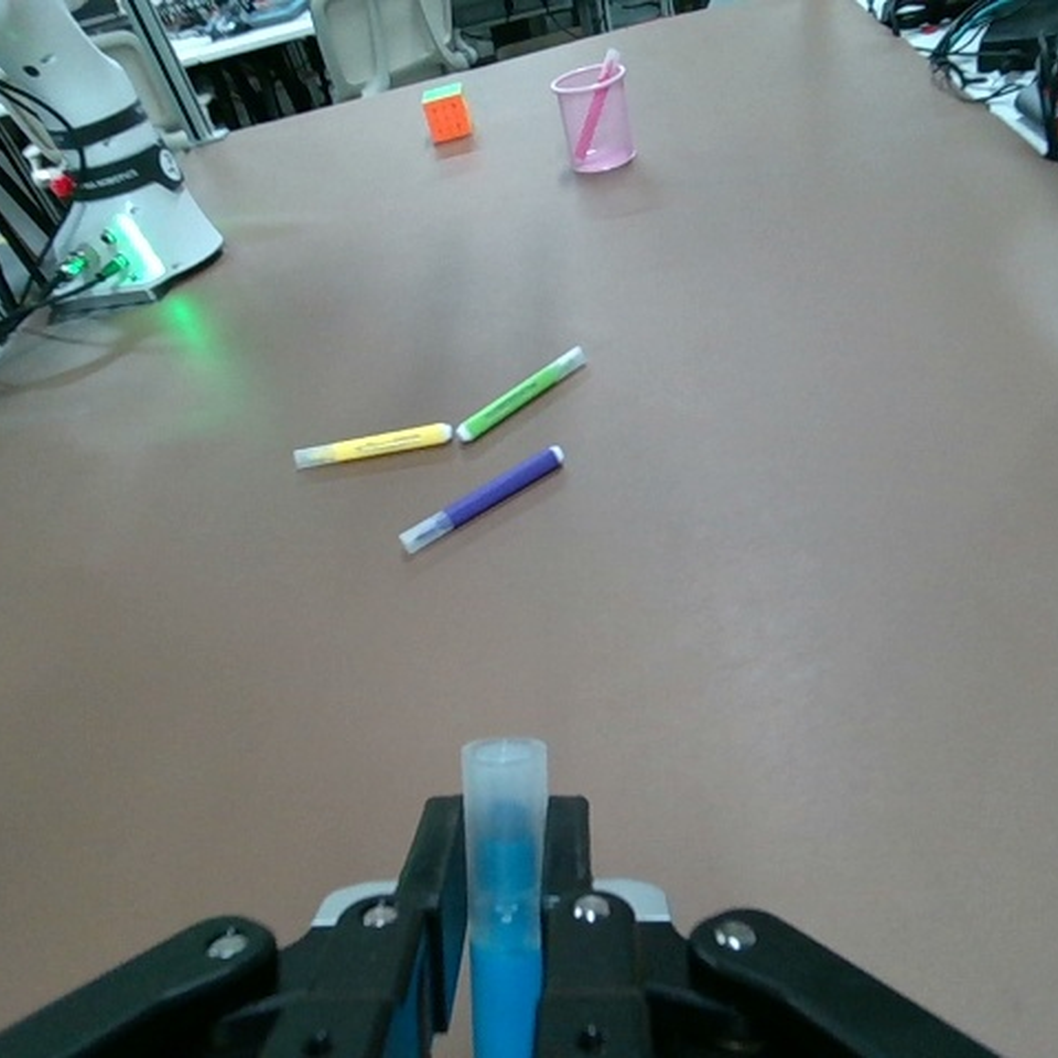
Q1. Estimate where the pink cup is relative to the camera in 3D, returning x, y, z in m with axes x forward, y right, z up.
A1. (0.993, 0.031, 0.506)

